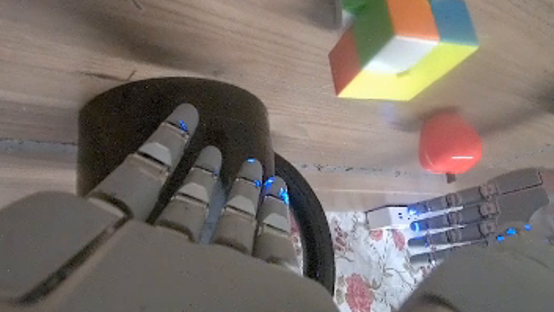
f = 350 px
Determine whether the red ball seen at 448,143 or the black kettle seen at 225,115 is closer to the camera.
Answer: The black kettle.
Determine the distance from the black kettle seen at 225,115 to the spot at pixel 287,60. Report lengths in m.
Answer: 0.054 metres.
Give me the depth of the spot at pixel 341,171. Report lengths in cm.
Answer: 51.1 centimetres.
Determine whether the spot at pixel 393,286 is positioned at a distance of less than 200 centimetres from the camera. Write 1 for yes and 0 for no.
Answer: 1
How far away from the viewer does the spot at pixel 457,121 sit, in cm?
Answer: 35.7 centimetres.
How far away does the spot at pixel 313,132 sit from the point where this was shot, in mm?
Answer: 363 millimetres.
